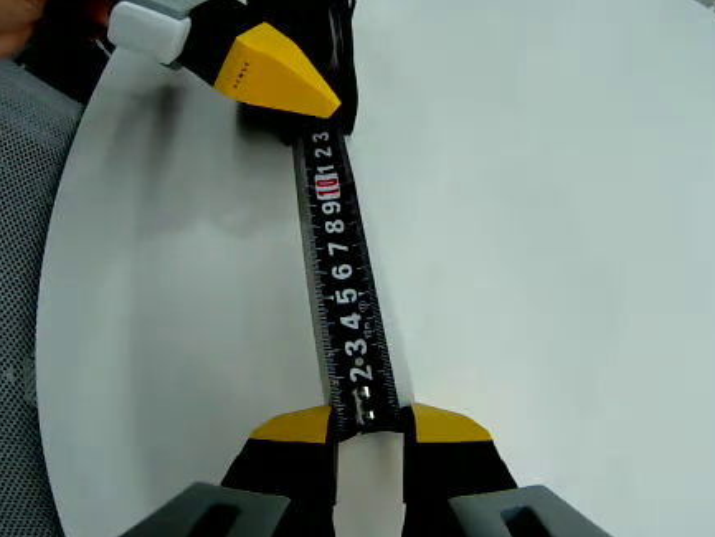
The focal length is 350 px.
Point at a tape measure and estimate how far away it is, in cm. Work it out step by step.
Pixel: (347, 323)
Endpoints: (309, 289), (372, 276)
Size in the image = sqrt((372 - 309)^2 + (289 - 276)^2) = 64 px
Physical size ≈ 2.3 cm
Depth = focal length * physical size / size in the image = 350 * 2.3 / 64 = 12.6 cm
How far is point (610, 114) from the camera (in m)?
0.17
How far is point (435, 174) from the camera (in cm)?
16.0
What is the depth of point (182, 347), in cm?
13.1
